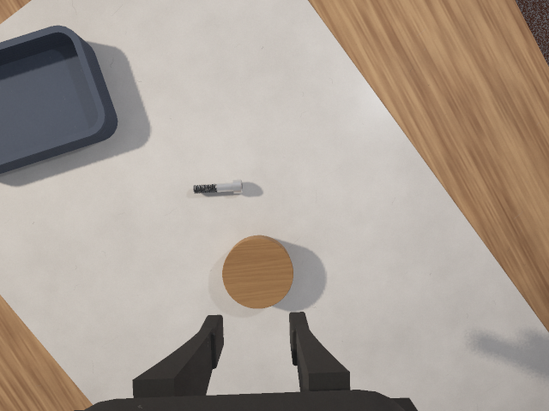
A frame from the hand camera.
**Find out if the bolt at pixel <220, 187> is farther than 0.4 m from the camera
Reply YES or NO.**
NO.

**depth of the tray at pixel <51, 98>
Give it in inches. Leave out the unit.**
9.8

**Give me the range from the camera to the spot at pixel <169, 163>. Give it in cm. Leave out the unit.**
25.7

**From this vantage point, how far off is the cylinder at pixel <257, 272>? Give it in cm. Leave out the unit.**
24.3

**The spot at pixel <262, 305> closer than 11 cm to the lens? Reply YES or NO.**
NO.

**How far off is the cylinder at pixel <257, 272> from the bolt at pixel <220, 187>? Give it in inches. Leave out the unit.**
3.2

